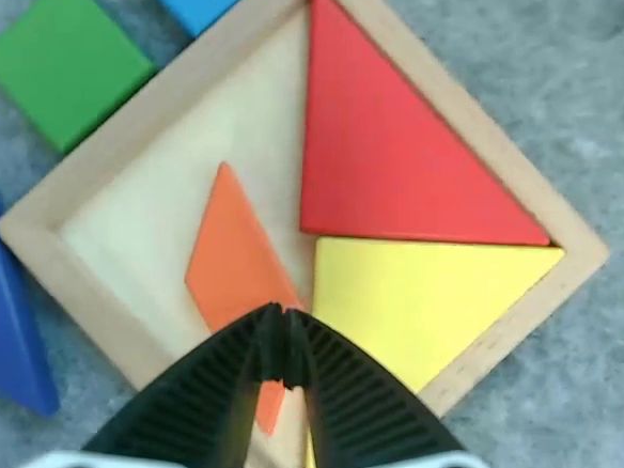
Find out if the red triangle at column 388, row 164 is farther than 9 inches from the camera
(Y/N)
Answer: N.
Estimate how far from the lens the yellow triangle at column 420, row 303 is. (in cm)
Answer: 13.2 centimeters.
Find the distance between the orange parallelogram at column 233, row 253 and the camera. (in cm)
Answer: 13.6 centimeters.
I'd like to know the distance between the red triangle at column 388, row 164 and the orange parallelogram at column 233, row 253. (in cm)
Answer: 5.0 centimeters.
